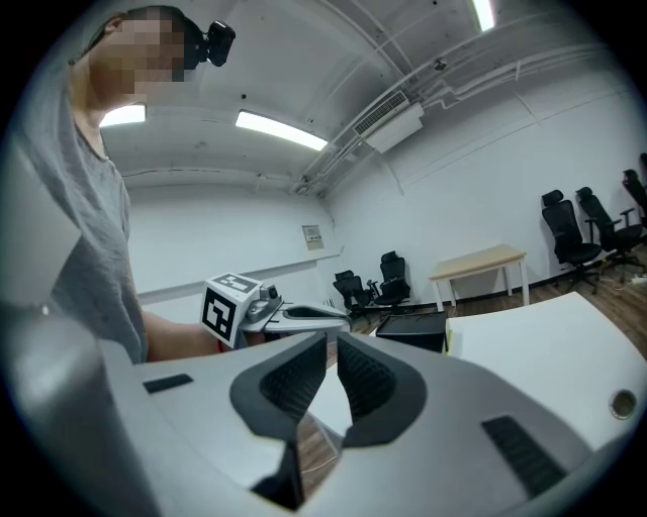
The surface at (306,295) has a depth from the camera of 2.72 metres.
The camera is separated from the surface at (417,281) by 2.31 metres.
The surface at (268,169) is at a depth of 2.25 metres.
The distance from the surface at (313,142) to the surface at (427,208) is 1.86 metres.
